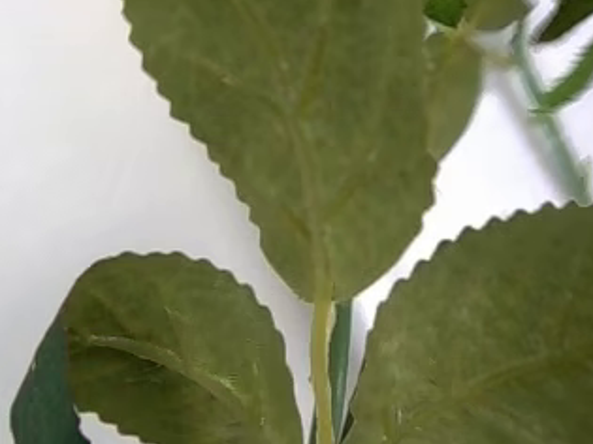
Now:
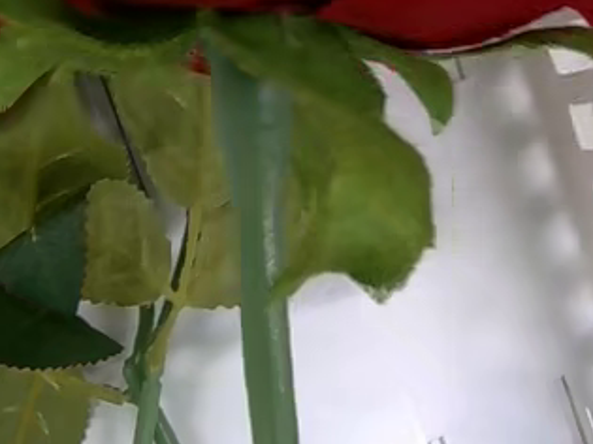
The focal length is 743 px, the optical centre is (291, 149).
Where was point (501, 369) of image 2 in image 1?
out of view
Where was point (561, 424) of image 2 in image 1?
out of view
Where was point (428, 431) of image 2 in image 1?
out of view
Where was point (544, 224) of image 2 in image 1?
out of view
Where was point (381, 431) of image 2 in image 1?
out of view
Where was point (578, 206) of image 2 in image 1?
out of view
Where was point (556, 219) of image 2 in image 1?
out of view
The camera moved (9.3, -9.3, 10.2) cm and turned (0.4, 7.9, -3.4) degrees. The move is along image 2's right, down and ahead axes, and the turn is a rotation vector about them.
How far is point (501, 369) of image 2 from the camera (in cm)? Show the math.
In image 1: out of view, so can't triangulate
Estimated depth: about 23.9 cm
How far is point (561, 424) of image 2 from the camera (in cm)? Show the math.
In image 1: out of view, so can't triangulate
Estimated depth: about 24.4 cm
